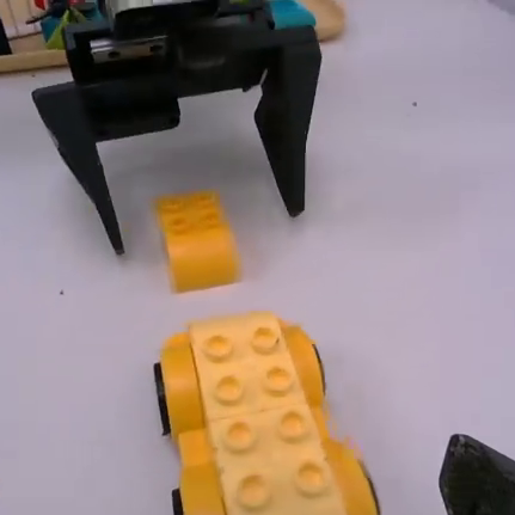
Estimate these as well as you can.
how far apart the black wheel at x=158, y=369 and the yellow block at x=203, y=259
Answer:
2.8 inches
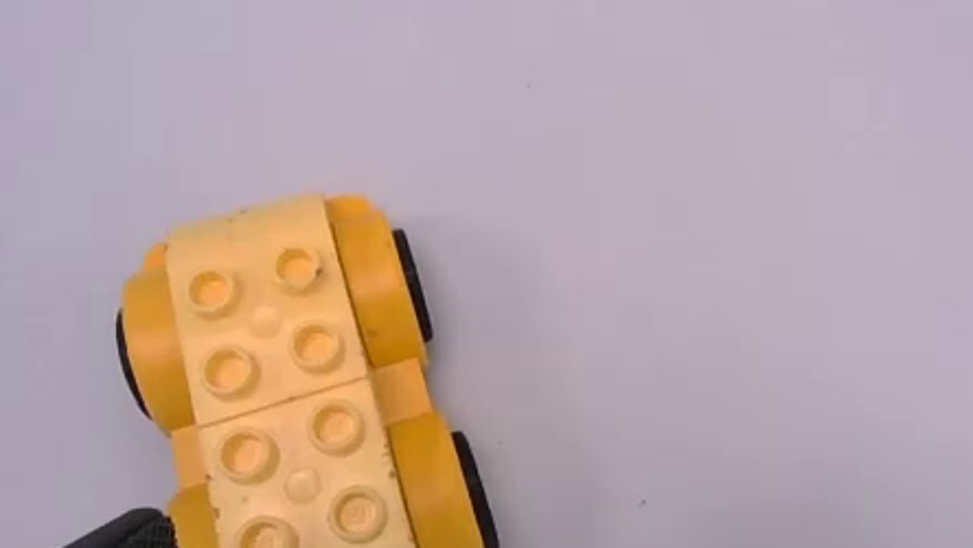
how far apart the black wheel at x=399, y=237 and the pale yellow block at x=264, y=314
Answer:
1.5 inches
